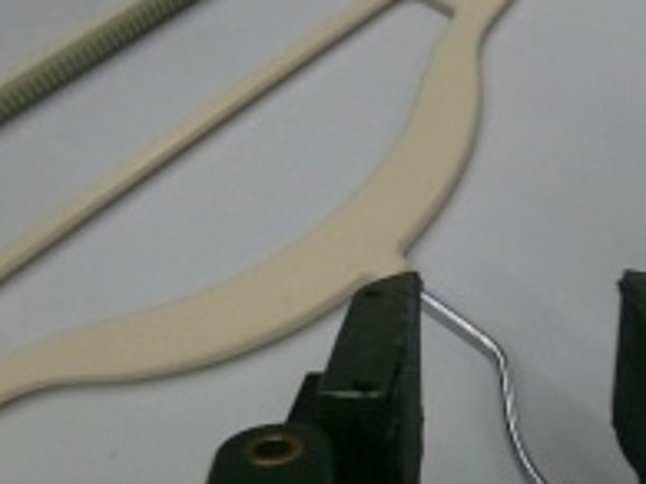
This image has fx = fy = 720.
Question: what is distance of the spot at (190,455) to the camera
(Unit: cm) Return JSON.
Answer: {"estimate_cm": 13.8}

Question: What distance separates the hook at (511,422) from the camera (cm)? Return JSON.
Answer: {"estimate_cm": 12.4}

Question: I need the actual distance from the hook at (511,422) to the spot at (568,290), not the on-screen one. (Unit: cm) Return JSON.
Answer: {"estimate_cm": 3.1}

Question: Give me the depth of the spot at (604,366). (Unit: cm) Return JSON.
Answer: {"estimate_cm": 12.7}

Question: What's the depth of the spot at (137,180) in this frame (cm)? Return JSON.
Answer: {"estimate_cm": 18.6}

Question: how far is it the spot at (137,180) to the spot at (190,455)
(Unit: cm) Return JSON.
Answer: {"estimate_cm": 7.5}

